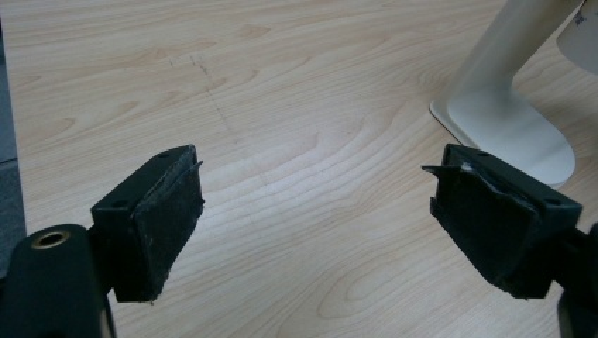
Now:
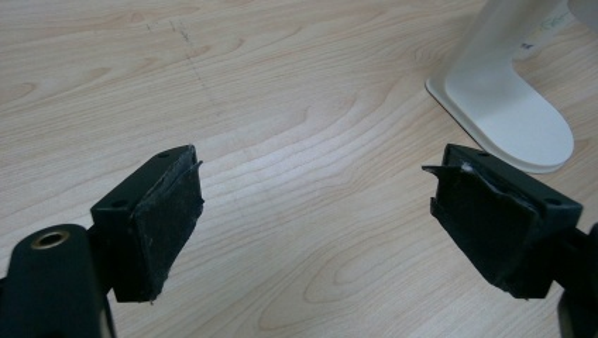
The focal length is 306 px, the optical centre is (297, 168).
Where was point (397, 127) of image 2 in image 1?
[402, 150]
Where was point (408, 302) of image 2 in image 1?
[415, 317]
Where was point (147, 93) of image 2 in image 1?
[171, 124]
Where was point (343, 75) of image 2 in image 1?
[350, 101]
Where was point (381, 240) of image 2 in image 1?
[389, 258]
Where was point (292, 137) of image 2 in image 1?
[304, 162]
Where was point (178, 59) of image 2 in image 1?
[198, 92]
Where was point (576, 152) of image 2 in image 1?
[578, 170]
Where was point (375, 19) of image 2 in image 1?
[380, 45]
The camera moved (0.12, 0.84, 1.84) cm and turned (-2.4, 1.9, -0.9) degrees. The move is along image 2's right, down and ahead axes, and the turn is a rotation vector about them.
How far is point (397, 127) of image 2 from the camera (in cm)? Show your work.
In image 1: (402, 150)
Lens distortion: small
Without the rotation = (402, 150) rotated by (2.4, -1.9, 0.9) degrees = (391, 139)
Shift in y = 139 − 127 = 12 px
Pixels from centre = 139 − 168 = -29 px
Depth = (focal length × move down − pixels from centre × move ahead) / shift = (306 × 0.84 − (-29) × 1.84) / 12 = (257.04 − (-53.36)) / 12 = 310.4 / 12 = 25.9 cm
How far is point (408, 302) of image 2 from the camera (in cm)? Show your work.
In image 1: (415, 317)
Lens distortion: small
Without the rotation = (415, 317) rotated by (2.4, -1.9, 0.9) degrees = (399, 301)
Shift in x = 399 − 408 = -9 px, too small to triangulate
Depth by eye ≈ 18.6 cm
